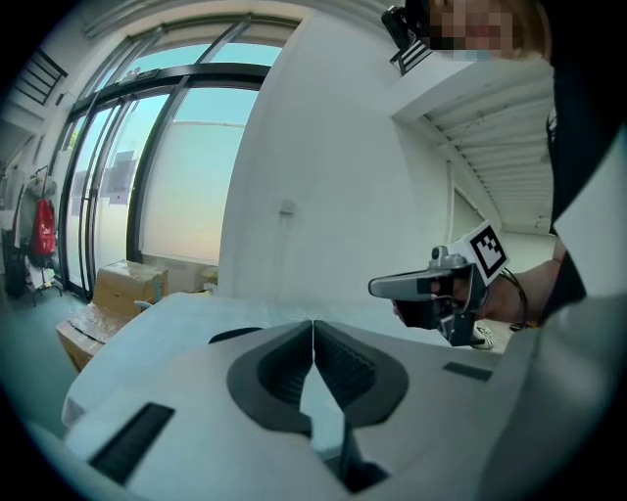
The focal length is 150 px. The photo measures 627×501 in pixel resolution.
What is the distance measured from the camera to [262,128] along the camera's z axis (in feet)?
2.570

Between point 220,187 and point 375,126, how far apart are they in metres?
1.442

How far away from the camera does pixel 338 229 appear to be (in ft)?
3.388

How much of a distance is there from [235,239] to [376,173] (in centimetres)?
116.4

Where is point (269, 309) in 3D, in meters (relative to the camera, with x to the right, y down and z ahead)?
(-0.187, 0.257, 0.592)

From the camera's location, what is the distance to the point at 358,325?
0.559 metres

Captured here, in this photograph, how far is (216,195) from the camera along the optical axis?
104.6cm

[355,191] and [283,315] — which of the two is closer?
[283,315]

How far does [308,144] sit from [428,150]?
1.540 meters

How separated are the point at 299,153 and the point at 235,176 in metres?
0.439

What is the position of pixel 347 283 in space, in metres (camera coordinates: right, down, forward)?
(0.258, 0.260, 1.108)

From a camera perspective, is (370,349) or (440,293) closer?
(370,349)

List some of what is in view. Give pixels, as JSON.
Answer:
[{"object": "case", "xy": [234, 335]}]

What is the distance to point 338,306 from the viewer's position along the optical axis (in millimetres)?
725

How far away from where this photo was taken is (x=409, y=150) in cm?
119.1

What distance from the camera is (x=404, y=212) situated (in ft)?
4.038

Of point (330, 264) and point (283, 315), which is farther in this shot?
point (330, 264)

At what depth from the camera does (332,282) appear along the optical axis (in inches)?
41.95
